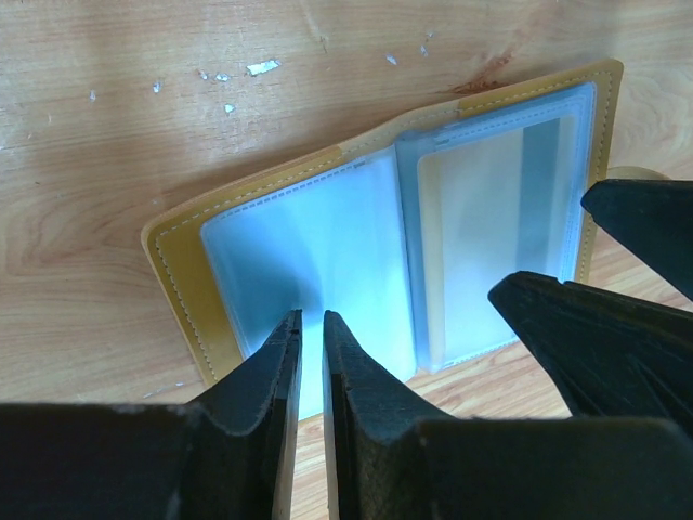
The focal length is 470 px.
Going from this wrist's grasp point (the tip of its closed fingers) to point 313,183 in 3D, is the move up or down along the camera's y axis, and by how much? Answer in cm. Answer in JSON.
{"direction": "up", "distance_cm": 4.0}

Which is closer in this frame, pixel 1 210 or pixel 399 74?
pixel 1 210

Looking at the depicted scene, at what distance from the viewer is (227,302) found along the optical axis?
0.433 feet

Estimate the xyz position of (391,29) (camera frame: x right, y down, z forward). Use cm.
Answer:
(1.2, -6.3, 13.0)

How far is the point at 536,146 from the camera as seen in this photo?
15.2 cm

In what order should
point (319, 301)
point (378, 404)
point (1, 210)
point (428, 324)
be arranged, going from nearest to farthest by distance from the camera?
point (378, 404) < point (1, 210) < point (319, 301) < point (428, 324)

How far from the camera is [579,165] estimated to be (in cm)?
16.4

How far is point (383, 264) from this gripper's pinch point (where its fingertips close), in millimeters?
30

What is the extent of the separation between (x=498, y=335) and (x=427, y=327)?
34 millimetres

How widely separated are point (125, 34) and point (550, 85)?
0.121 m

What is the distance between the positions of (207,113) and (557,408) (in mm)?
256

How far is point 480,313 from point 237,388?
0.115 m

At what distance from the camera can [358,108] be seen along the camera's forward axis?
0.446ft

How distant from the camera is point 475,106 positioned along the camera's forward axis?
0.144 m

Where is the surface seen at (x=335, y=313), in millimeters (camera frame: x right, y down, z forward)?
(-4, 16, 141)

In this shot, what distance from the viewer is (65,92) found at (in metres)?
0.100

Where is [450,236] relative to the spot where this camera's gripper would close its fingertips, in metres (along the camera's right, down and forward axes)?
(0.045, -0.026, 0.006)

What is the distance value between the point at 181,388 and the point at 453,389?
12.7 centimetres

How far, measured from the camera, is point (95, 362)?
0.131 metres

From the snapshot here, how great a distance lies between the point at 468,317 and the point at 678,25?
13.5 centimetres

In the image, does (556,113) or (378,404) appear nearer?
(378,404)

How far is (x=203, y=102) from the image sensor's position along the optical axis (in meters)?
0.115

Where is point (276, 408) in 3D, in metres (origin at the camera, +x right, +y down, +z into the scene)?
(-0.011, 0.024, 0.075)

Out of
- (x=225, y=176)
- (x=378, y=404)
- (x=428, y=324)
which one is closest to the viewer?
(x=378, y=404)

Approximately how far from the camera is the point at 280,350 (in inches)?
4.17

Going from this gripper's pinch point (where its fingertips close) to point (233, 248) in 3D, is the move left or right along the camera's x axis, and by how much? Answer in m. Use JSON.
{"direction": "left", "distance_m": 0.019}
